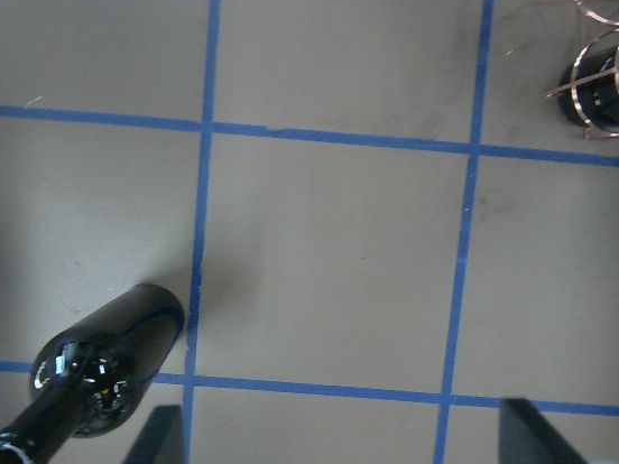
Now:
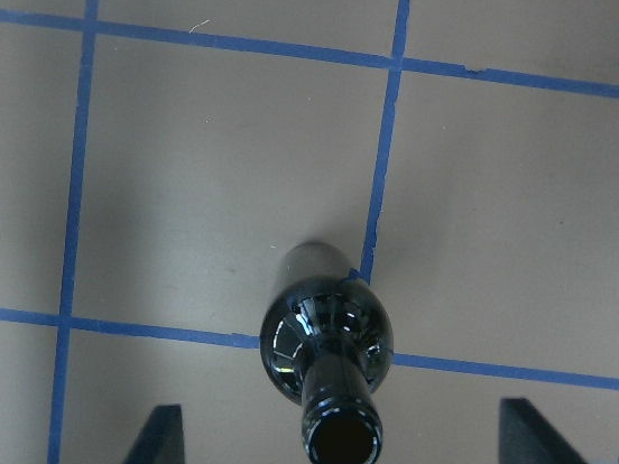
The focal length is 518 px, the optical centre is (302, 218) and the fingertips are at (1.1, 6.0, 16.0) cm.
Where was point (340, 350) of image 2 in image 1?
[77, 387]
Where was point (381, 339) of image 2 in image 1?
[129, 377]
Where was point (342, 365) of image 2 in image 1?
[56, 404]
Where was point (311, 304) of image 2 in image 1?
[73, 348]
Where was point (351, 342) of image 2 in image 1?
[88, 383]
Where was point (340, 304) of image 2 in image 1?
[96, 351]
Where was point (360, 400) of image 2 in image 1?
[27, 438]
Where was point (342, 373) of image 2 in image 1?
[45, 413]
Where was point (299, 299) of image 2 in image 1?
[67, 342]
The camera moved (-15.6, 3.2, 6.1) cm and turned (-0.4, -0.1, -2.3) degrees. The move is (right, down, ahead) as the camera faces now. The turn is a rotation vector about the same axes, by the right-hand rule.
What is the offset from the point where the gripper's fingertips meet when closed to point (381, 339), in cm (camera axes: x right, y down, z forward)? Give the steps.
Match in image 1: (129, 377)
Lens distortion: small
Corrected for the turn = (129, 377) rotated by (0.4, 0.1, 2.3) degrees = (124, 366)
Shift in x = 124 - 381 = -257 px
Pixels from centre = 124 - 302 = -178 px
Depth = (focal length * move right - pixels from centre * move ahead) / shift = (518 * (-15.6) - (-178) * 6.1) / (-257) = (-8080.8 - (-1085.8)) / (-257) = -6995 / (-257) = 27.2 cm
Right of the camera = (x - centre x) * depth / focal length = (381 - 302) * 27.2 / 518 = 4.1 cm
Down from the camera = (y - centre y) * depth / focal length = (339 - 218) * 27.2 / 518 = 6.4 cm
From the fingertips = (right, down, depth) - fingertips = (4.1, 6.4, 27.2) - (1.1, 6.0, 16.0) = (3.0, 0.4, 11.2) cm
Would the fingertips close on that exact spot? no
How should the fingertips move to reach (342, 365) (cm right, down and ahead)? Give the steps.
Match in image 1: (56, 404)
Lens distortion: small
Corrected for the turn = (56, 404) rotated by (0.4, 0.1, 2.3) degrees = (51, 390)
Shift in x = 51 - 342 = -291 px
Pixels from centre = 51 - 302 = -251 px
Depth = (focal length * move right - pixels from centre * move ahead) / shift = (518 * (-15.6) - (-251) * 6.1) / (-291) = (-8080.8 - (-1531.1)) / (-291) = -6549.7 / (-291) = 22.5 cm
Right of the camera = (x - centre x) * depth / focal length = (342 - 302) * 22.5 / 518 = 1.7 cm
Down from the camera = (y - centre y) * depth / focal length = (365 - 218) * 22.5 / 518 = 6.4 cm
From the fingertips = (right, down, depth) - fingertips = (1.7, 6.4, 22.5) - (1.1, 6.0, 16.0) = (0.6, 0.4, 6.5) cm
Would the fingertips close on that exact spot? no
